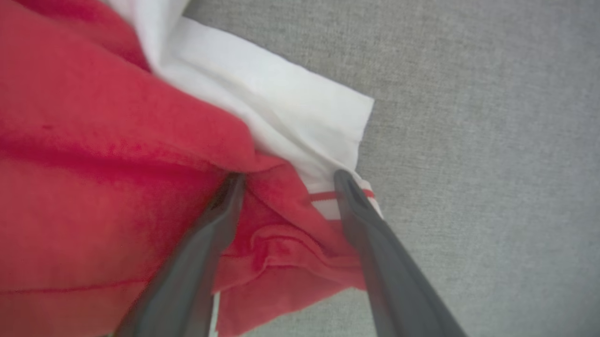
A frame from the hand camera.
The range from the camera to point (x=214, y=141) is 88 mm.
The range from the camera to point (x=244, y=161) is 94 mm.
The range from the camera to point (x=539, y=164) is 119 mm.
The range from the camera to point (x=231, y=307) is 100 mm.
The range from the camera to point (x=546, y=305) is 162 mm.
The range from the camera to point (x=302, y=63) is 96 mm.
Measured point to point, point (x=214, y=141) and point (x=481, y=212) are 144 mm apart.
The straight-line distance between point (x=244, y=161) and point (x=539, y=164) is 157 mm.
